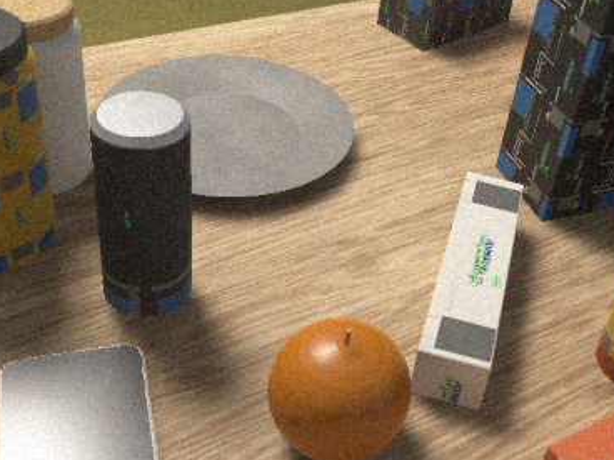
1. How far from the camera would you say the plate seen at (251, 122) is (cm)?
71.3
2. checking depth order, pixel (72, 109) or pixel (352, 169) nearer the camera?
pixel (72, 109)
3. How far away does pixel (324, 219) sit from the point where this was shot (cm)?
63.2
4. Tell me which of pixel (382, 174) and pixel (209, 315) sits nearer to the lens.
pixel (209, 315)
